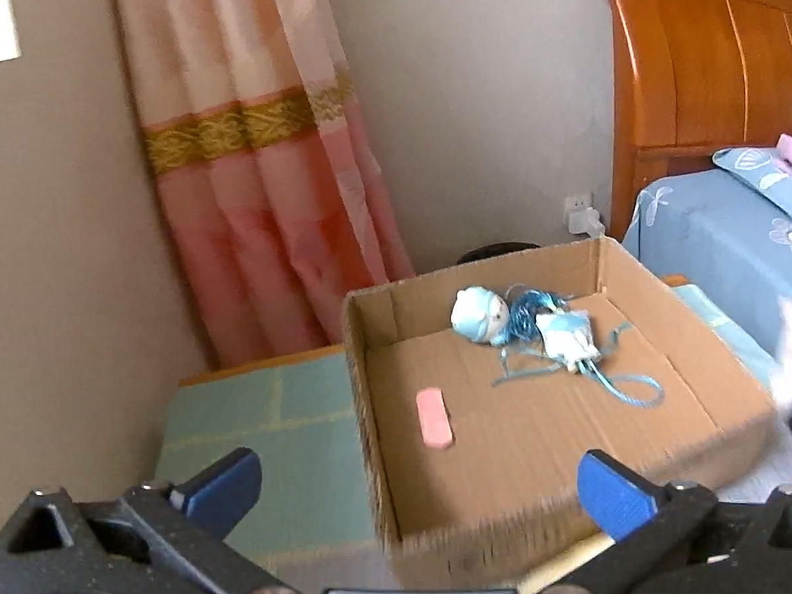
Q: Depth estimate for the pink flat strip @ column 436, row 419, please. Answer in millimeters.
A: 364 mm.
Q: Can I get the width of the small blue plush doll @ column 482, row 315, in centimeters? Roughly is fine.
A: About 5 cm across.
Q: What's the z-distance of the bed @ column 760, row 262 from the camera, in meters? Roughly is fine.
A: About 0.71 m from the camera.
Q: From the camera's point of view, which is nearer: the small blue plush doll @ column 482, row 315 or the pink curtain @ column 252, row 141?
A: The small blue plush doll is nearer the lens.
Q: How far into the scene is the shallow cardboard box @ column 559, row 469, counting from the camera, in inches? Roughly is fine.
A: Estimated at 12 in.
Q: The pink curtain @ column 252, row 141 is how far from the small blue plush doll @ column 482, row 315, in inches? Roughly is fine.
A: Straight line: 16 in.
